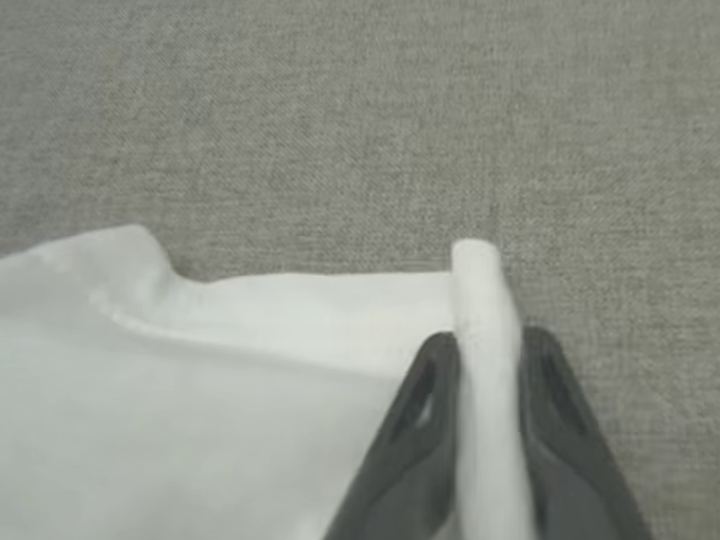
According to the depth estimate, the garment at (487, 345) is 0.092 metres from the camera.
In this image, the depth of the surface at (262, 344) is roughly 0.112 metres.
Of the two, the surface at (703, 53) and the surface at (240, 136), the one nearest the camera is the surface at (703, 53).
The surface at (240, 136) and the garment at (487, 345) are 0.077 metres apart.
